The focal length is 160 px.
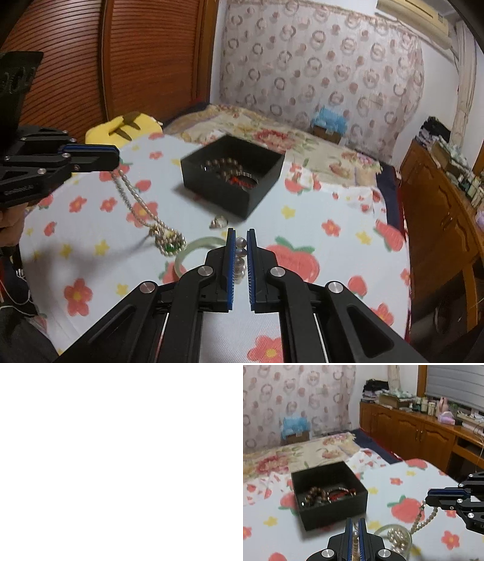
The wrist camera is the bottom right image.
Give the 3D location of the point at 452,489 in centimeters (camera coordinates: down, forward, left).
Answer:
(3.1, 18.2, -11.9)

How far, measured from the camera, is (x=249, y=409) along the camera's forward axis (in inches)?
57.86

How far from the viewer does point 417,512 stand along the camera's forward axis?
313 millimetres

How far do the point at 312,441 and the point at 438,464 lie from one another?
1.199 meters

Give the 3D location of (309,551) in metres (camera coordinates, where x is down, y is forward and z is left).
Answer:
(0.146, 0.220, 0.090)

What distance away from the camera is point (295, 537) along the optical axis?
24.1 cm

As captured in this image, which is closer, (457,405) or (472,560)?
(472,560)

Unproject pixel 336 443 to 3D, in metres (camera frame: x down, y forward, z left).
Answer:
(-0.173, 1.352, 0.237)

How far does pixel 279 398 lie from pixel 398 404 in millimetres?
1441

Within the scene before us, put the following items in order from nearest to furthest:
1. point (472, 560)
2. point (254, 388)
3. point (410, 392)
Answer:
point (472, 560) → point (254, 388) → point (410, 392)

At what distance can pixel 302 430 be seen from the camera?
1844 millimetres

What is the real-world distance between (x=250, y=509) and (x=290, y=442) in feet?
5.352

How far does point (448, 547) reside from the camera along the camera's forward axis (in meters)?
0.233

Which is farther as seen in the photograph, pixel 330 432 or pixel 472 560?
pixel 330 432

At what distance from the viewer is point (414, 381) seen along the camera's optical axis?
183.1cm

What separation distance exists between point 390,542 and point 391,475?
8.54 inches

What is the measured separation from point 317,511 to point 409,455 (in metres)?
1.590

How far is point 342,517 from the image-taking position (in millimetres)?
281

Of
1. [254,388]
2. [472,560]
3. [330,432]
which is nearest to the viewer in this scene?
[472,560]

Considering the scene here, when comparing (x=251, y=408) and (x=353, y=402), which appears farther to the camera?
(x=353, y=402)

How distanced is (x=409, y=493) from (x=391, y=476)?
80 mm

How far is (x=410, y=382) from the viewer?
6.189ft

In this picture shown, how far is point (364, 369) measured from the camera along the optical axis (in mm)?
2065
